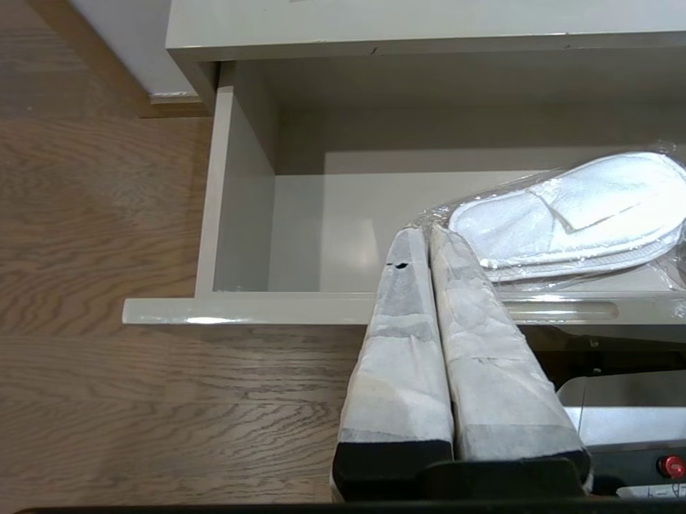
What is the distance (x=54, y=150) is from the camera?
3.744 feet

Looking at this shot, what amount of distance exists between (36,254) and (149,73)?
0.461m

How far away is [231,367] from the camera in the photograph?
935 millimetres

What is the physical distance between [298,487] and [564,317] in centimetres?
69.9

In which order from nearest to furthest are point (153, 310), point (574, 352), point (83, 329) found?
point (153, 310) → point (574, 352) → point (83, 329)

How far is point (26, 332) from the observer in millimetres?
1026

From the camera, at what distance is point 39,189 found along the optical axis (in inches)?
43.96

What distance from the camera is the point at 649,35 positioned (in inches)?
14.02

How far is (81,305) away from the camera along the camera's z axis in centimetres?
102.0

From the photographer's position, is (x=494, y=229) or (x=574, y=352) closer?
(x=494, y=229)

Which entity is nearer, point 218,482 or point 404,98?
point 404,98

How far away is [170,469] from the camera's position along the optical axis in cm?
90.3

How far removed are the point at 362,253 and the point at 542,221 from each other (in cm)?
20.7

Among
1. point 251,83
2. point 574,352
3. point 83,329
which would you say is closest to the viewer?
point 251,83

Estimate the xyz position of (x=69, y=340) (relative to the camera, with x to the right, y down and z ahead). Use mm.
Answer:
(-556, 173, 1004)

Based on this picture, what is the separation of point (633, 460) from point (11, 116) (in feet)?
4.757

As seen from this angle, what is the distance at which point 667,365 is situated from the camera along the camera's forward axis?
61.7 cm

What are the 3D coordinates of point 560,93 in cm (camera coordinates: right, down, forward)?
(26.1, -19.6, 54.0)

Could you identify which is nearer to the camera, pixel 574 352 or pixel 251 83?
pixel 251 83

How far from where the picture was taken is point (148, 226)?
104.9cm

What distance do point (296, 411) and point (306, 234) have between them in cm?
45.6

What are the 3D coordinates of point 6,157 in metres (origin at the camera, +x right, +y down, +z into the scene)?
(-0.777, -0.231, 1.157)

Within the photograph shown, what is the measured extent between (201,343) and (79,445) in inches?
11.85
